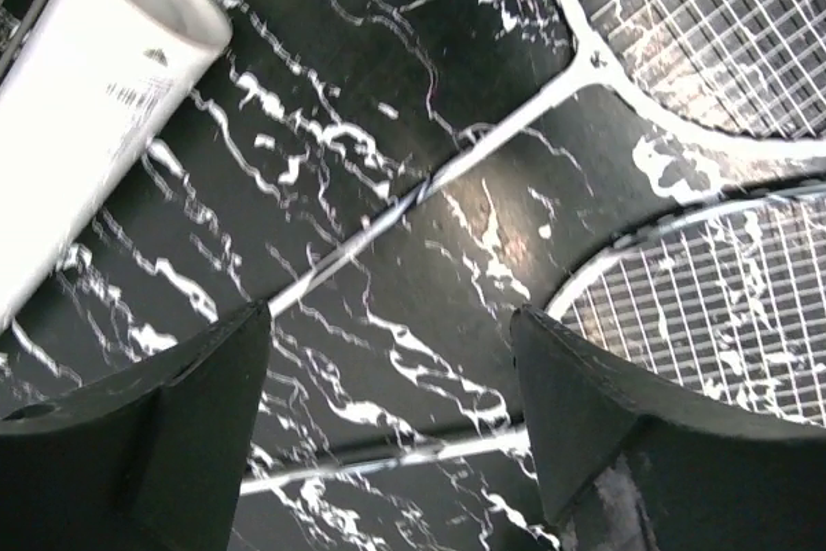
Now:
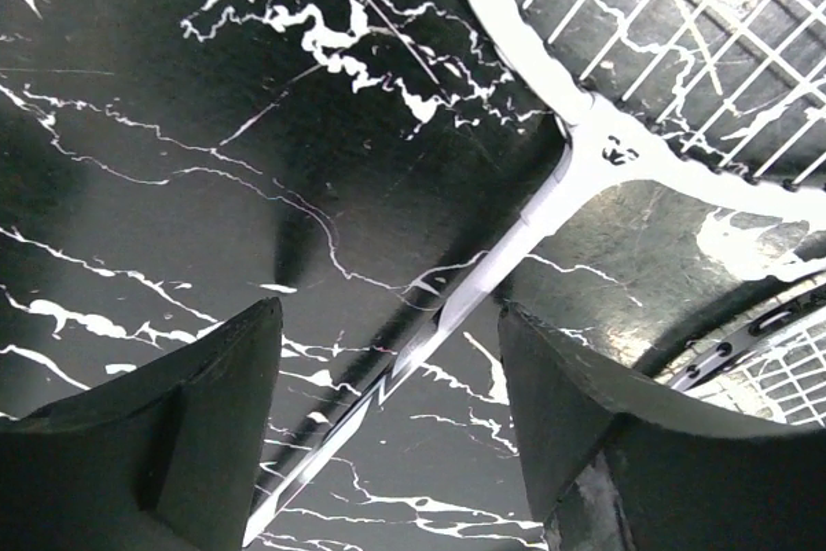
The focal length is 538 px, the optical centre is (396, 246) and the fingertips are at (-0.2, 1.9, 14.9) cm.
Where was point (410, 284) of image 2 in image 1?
[462, 131]
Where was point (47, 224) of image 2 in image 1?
[282, 25]
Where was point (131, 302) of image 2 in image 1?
[298, 92]
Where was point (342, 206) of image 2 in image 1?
[446, 67]
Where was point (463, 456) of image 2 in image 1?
[446, 295]
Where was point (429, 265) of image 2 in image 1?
[478, 120]
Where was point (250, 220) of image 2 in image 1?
[393, 60]
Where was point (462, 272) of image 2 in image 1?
[493, 129]
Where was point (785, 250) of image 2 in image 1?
[681, 178]
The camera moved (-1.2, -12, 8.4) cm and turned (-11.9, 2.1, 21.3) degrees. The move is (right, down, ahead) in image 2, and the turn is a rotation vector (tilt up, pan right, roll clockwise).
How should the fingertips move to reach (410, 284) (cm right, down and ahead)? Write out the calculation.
In image 1: (462, 131)
Lens distortion: small
With the camera's turn undone = (462, 131) rotated by (11.9, -2.1, -21.3) degrees = (375, -4)
Shift in y = -4 − 284 = -288 px
Pixels from centre = -4 − 246 = -250 px
Depth = (focal length × move down − pixels from centre × move ahead) / shift = (538 × (-12) − (-250) × 8.4) / (-288) = (-6456 − (-2100)) / (-288) = -4356 / (-288) = 15.1 cm
Right of the camera = (x − centre x) × depth / focal length = (410 − 396) × 15.1 / 538 = 0.4 cm
Down from the camera = (y − centre y) × depth / focal length = (284 − 246) × 15.1 / 538 = 1.1 cm
From the fingertips = (right, down, depth) − fingertips = (0.4, 1.1, 15.1) − (-0.2, 1.9, 14.9) = (0.6, -0.8, 0.2) cm
Is that point where the fingertips would close? maybe
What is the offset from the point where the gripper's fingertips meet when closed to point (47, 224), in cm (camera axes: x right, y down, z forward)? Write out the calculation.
In image 1: (282, 25)
Lens distortion: small
With the camera's turn undone = (282, 25) rotated by (11.9, -2.1, -21.3) degrees = (145, -50)
Shift in y = -50 − 224 = -274 px
Pixels from centre = -50 − 246 = -296 px
Depth = (focal length × move down − pixels from centre × move ahead) / shift = (538 × (-12) − (-296) × 8.4) / (-274) = (-6456 − (-2486.4)) / (-274) = -3969.6 / (-274) = 14.5 cm
Right of the camera = (x − centre x) × depth / focal length = (47 − 396) × 14.5 / 538 = -9.4 cm
Down from the camera = (y − centre y) × depth / focal length = (224 − 246) × 14.5 / 538 = -0.6 cm
From the fingertips = (right, down, depth) − fingertips = (-9.4, -0.6, 14.5) − (-0.2, 1.9, 14.9) = (-9.2, -2.5, -0.4) cm
Is that point where the fingertips would close? no
